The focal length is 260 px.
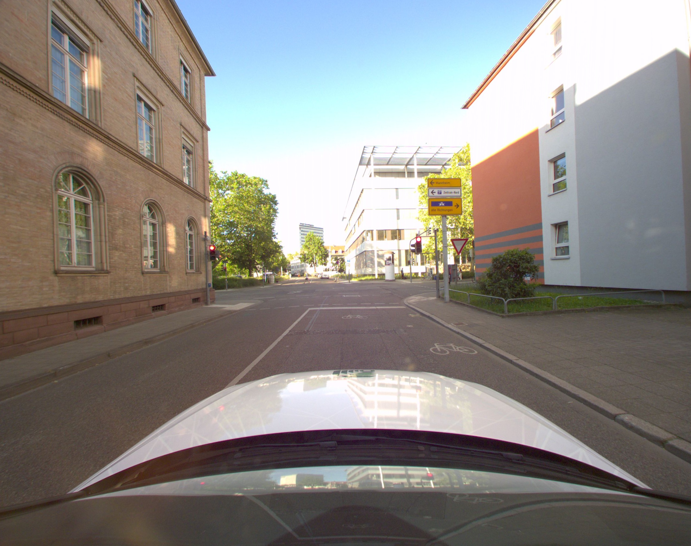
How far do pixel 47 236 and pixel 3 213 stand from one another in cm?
89

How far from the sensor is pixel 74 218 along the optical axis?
7.12 meters

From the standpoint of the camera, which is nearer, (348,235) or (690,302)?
(690,302)

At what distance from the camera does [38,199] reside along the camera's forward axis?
19.7 feet

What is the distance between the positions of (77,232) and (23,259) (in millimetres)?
1872

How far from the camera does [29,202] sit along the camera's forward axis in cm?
582

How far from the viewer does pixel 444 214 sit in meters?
11.2

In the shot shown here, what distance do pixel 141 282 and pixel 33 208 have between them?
3.88 m

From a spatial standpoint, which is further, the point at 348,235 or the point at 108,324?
the point at 348,235

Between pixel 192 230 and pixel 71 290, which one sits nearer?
pixel 71 290

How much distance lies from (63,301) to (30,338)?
110 cm

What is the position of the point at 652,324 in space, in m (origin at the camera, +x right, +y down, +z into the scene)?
(6.71, 1.15, 5.75)

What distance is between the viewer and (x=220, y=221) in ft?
97.4

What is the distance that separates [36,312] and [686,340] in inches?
516

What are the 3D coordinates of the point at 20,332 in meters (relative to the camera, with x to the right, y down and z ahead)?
(-7.00, 1.29, 5.49)

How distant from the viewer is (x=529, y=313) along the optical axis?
24.8 ft

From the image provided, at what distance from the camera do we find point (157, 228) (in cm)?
1070

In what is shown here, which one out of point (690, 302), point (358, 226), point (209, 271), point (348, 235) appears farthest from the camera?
point (348, 235)

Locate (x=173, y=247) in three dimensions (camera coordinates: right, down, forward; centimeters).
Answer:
(-780, -105, 1143)

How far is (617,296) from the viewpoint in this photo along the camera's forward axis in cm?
907

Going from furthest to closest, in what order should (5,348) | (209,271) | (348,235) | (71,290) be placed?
1. (348,235)
2. (209,271)
3. (71,290)
4. (5,348)

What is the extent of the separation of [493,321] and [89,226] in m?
12.0

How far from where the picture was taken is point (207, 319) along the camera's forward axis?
31.5 ft
